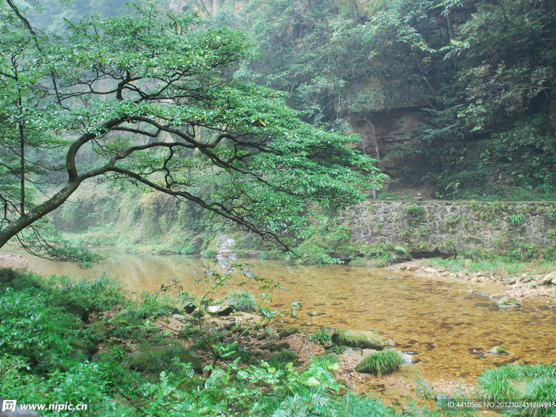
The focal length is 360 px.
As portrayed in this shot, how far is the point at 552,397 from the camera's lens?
355 centimetres

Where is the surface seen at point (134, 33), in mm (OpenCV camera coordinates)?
(-2308, -2827, 5673)

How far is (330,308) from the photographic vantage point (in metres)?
8.33

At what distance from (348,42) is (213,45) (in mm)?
12914

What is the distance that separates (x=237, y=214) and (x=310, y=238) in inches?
358

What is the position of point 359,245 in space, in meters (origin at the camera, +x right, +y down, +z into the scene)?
(3.23, 1.47, 14.17)

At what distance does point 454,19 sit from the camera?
1648 cm

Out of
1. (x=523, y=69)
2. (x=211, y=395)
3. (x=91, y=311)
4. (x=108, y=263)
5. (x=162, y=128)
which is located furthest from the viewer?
(x=108, y=263)

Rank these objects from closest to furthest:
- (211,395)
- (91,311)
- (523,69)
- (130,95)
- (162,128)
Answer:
(211,395) → (162,128) → (91,311) → (523,69) → (130,95)

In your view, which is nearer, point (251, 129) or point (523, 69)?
point (251, 129)

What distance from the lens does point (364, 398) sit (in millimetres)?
3722

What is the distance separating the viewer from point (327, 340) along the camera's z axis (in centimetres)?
610

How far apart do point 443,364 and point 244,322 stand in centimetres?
372

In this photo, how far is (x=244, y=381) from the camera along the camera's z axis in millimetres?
4406

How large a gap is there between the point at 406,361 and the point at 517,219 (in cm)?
802

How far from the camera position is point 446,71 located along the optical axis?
16.6 metres

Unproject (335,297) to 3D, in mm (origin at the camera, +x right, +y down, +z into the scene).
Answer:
(1470, 2306, 9183)

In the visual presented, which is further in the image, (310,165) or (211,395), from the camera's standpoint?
(310,165)

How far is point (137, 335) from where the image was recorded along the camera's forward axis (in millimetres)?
5830

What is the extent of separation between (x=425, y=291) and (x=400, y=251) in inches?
150

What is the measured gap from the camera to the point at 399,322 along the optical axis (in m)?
7.14

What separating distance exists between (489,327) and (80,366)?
670 centimetres

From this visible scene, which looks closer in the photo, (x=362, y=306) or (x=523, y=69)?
(x=362, y=306)
